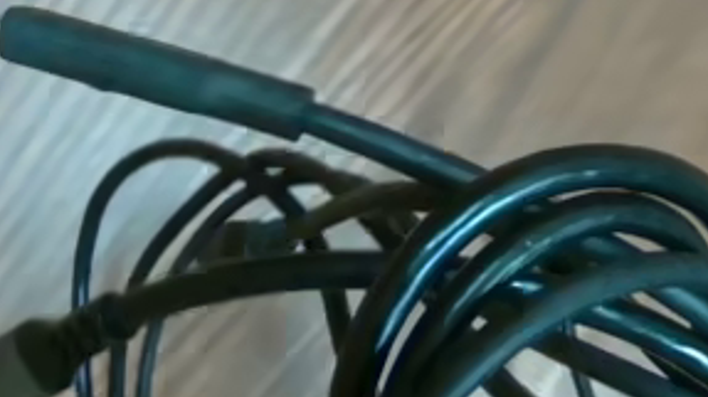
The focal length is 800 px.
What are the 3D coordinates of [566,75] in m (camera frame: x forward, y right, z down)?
(0.347, 0.092, -0.053)

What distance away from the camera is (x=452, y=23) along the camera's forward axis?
0.34 m

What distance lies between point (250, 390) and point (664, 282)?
22.7cm

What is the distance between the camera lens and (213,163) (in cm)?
31.2

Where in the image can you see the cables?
[566,368]

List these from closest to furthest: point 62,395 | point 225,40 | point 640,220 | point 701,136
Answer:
point 640,220 → point 62,395 → point 225,40 → point 701,136

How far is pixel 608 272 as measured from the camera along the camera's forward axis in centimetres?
10.0

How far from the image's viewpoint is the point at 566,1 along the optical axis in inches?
13.83

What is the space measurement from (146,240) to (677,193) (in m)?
0.23

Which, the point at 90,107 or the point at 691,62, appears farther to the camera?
the point at 691,62

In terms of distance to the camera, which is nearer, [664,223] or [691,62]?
[664,223]

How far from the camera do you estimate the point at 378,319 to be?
0.324ft

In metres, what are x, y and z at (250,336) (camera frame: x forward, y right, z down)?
(0.307, -0.040, 0.053)

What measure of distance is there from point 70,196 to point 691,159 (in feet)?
0.86

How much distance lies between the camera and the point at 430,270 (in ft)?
0.32

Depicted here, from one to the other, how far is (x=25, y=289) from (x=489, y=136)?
7.53 inches

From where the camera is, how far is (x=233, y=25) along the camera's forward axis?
1.051ft

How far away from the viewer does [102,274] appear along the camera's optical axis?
300 millimetres
